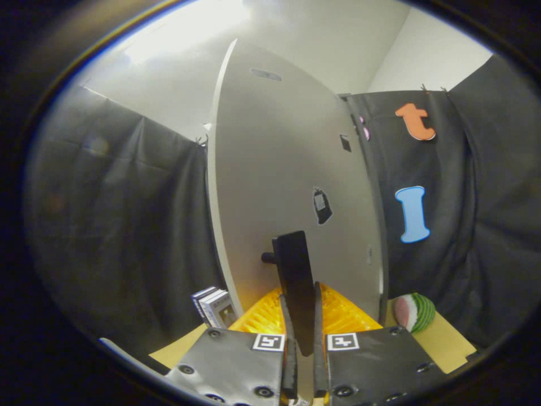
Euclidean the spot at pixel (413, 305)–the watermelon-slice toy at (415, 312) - 2.9 centimetres
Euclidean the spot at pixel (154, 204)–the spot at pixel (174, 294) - 50.6 centimetres
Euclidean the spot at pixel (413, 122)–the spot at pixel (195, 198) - 131.7 centimetres
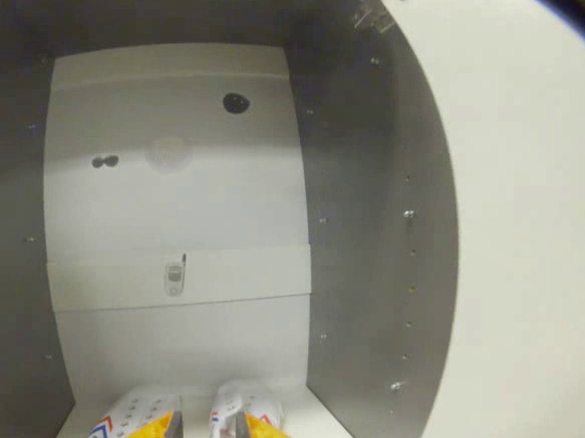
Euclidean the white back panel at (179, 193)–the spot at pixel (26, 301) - 23.5 centimetres
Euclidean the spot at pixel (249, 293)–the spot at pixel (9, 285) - 28.8 centimetres
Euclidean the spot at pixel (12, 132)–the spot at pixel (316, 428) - 49.6 centimetres
